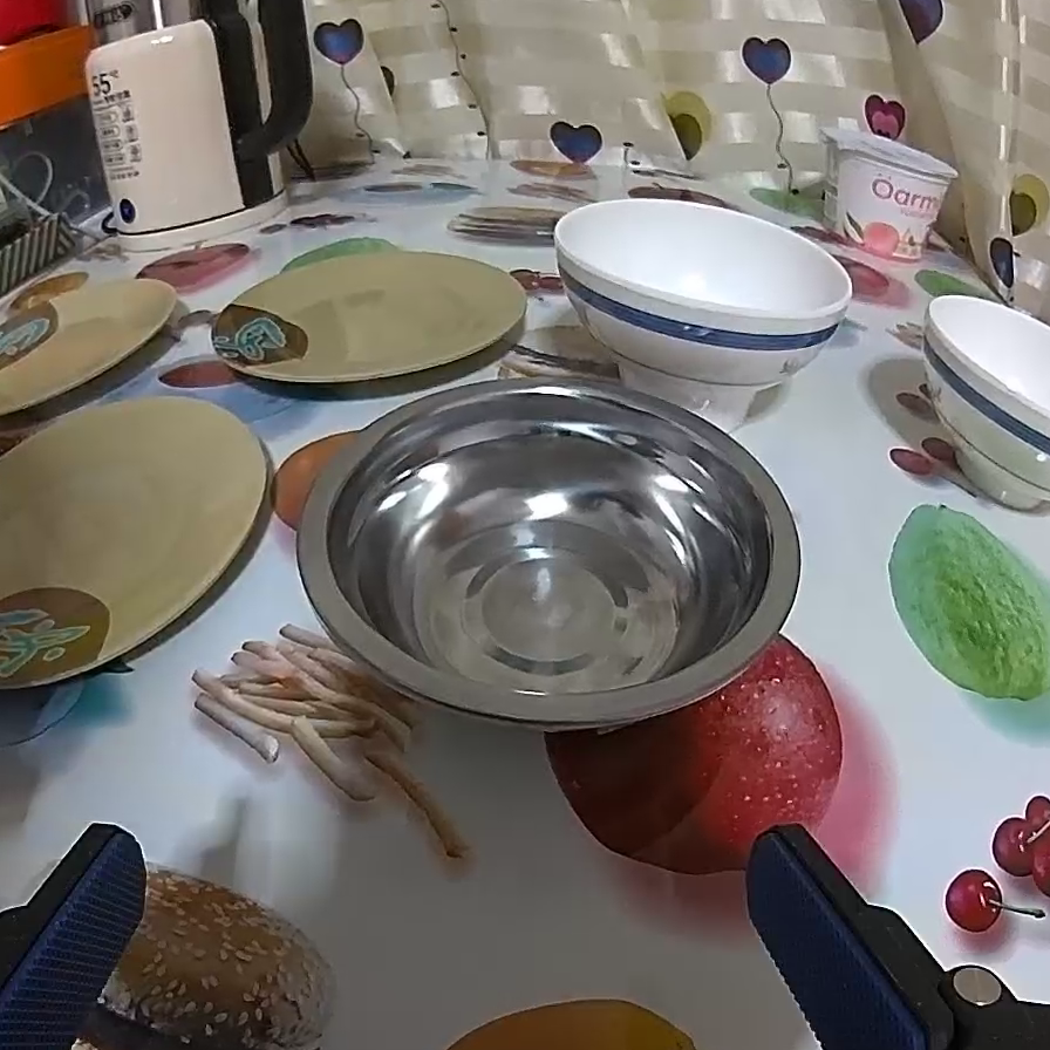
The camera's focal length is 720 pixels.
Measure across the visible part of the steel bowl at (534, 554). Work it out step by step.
Actual size ≈ 12.8 cm
Opposite edges: (297, 549), (798, 560)
Apparent size = √((798 - 297)² + (560 - 549)²) = 501 px
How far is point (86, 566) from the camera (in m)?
0.235
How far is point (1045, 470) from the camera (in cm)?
18.9
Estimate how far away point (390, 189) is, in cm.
53.3
